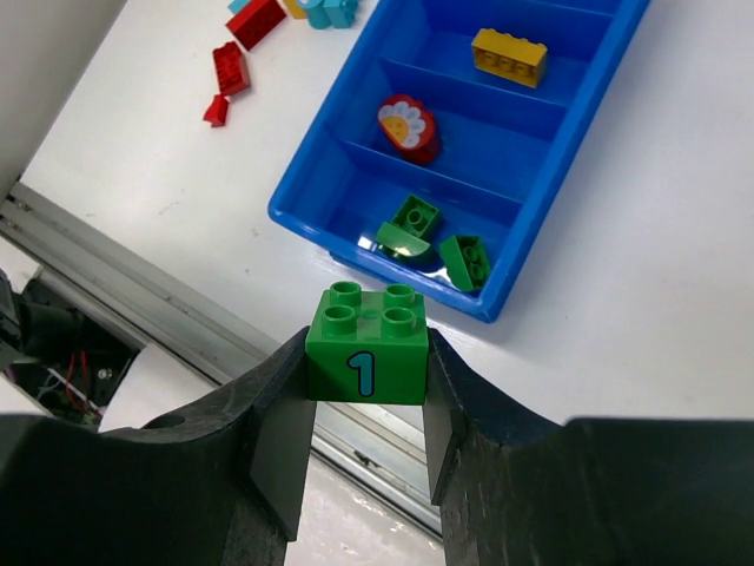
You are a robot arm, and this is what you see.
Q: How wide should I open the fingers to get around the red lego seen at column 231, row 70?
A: 0.04 meters
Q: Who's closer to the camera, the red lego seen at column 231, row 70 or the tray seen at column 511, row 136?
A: the tray
